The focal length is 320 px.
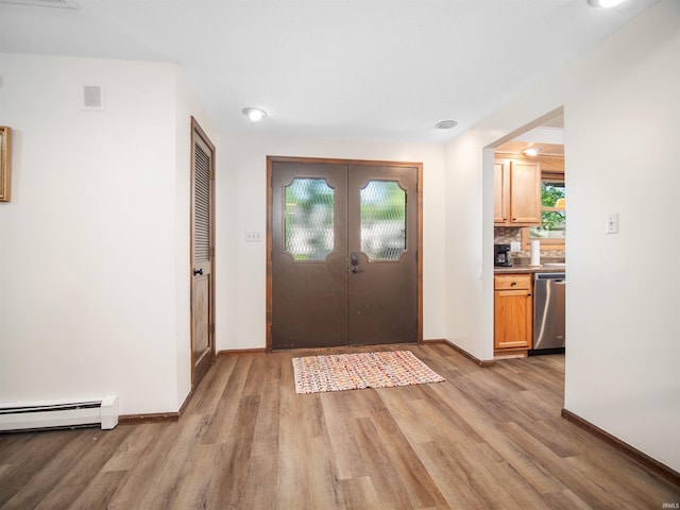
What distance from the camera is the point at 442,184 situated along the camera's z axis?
12.6 feet

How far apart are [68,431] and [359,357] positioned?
7.58ft

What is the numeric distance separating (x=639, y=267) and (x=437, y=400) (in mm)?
1509

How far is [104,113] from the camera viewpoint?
6.66 feet

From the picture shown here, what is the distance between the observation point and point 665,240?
1557mm

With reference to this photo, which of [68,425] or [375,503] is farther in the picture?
[68,425]

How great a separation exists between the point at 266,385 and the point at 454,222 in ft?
8.44

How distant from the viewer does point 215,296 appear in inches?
131

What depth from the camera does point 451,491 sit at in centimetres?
148

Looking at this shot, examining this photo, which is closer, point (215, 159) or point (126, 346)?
point (126, 346)

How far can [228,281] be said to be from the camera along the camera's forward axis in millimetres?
3439

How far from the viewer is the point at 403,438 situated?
1.90m

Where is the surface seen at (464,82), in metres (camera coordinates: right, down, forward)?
(0.92, -1.27, 2.35)

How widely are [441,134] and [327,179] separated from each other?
1324 millimetres

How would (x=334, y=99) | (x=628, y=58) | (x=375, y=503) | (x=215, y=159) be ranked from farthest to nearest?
(x=215, y=159)
(x=334, y=99)
(x=628, y=58)
(x=375, y=503)

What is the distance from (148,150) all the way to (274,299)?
6.35 feet

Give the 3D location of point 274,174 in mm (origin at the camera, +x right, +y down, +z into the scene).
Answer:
(-722, -886, 3518)

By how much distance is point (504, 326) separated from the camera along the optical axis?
10.7 ft

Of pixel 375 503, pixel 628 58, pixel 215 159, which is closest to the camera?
pixel 375 503

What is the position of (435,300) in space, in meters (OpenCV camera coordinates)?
(1.15, 0.54, 3.84)

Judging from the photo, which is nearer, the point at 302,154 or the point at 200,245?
the point at 200,245

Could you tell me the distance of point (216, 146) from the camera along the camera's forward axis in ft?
11.0

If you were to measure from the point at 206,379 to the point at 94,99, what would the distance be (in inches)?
88.7
